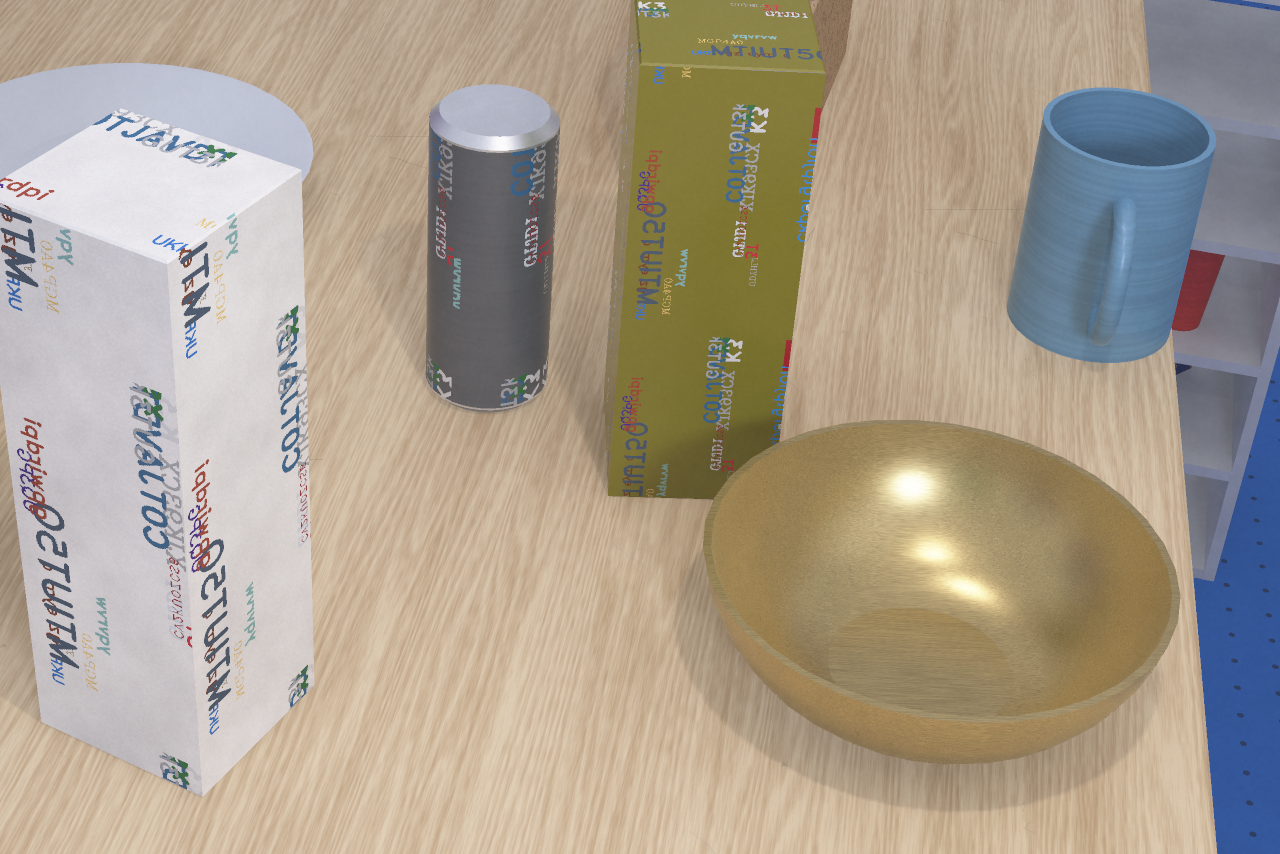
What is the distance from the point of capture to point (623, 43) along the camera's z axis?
1.26 m

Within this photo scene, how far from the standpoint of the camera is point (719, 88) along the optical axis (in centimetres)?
81.1

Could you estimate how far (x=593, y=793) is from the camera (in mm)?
780

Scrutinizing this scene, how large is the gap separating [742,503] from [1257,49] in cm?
153.1

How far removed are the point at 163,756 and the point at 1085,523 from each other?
1.165ft

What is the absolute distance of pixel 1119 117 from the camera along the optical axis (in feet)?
3.39

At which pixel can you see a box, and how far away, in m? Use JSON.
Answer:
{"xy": [159, 440], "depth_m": 0.681}

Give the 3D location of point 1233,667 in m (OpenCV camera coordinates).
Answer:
(0.602, 0.244, 2.263)

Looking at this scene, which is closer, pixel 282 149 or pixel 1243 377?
pixel 282 149

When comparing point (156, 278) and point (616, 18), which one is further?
point (616, 18)

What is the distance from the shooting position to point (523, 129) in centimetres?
89.0

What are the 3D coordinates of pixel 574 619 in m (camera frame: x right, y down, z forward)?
(-0.025, 0.074, 0.855)

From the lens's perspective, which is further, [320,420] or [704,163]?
[320,420]

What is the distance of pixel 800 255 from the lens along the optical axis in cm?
85.3

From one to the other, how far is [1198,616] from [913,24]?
46.63 inches

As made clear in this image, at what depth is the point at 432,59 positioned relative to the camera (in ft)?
4.03

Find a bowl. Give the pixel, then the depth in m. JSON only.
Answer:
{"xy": [938, 588], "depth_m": 0.875}

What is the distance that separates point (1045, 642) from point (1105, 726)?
41 mm

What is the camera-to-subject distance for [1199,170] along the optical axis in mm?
980
